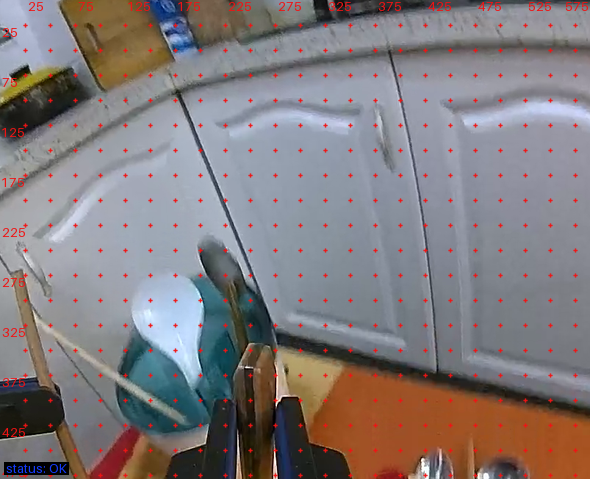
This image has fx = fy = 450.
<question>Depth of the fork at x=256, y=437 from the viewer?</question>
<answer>~107 millimetres</answer>
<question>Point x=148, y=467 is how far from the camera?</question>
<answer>~359 millimetres</answer>
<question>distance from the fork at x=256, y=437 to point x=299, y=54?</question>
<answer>~637 millimetres</answer>
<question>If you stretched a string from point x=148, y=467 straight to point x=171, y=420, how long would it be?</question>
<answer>~115 millimetres</answer>
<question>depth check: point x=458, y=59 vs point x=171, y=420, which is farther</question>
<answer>point x=458, y=59</answer>
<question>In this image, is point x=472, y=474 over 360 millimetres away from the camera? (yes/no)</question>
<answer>no</answer>
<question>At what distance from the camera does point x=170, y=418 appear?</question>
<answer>~290 millimetres</answer>
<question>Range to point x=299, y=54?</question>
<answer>~651 millimetres</answer>
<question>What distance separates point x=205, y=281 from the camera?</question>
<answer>~334 millimetres</answer>
